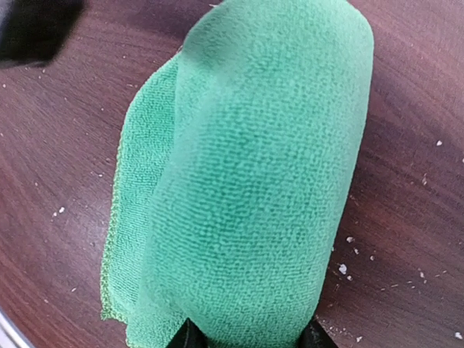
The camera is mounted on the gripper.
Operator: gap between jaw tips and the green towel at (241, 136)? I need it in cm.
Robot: 7.3 centimeters
